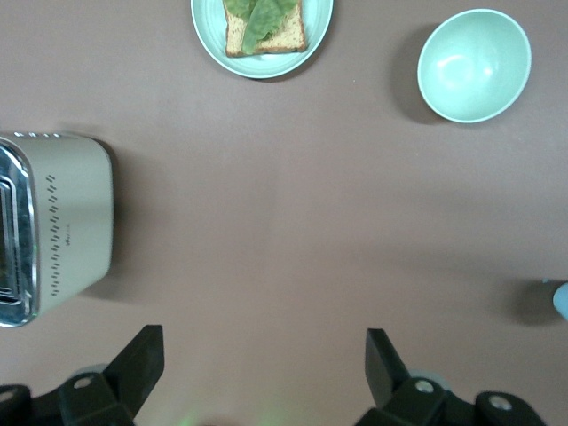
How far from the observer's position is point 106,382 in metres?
0.109

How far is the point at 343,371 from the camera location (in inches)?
23.91

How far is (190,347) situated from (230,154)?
0.362 meters

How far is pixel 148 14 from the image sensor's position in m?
0.512

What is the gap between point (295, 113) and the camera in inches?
20.47

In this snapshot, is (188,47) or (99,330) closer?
(188,47)

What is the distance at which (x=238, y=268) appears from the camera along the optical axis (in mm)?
586

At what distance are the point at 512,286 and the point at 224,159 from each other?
0.499 meters

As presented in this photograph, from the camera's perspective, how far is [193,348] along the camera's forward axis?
632 mm

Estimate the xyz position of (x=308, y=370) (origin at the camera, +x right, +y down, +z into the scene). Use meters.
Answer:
(0.039, 0.276, 0.615)

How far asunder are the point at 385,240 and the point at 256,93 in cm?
30.5

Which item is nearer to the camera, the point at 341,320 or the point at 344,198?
the point at 344,198

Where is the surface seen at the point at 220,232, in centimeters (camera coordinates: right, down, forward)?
(-11.1, 2.7, 57.6)

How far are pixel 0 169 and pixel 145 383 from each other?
1.321 feet

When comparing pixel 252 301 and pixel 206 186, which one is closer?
pixel 206 186

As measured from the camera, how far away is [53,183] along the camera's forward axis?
435 millimetres

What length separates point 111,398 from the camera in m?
0.094

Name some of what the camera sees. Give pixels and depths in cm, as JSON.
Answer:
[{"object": "pale green bowl", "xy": [474, 66], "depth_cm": 46.6}]
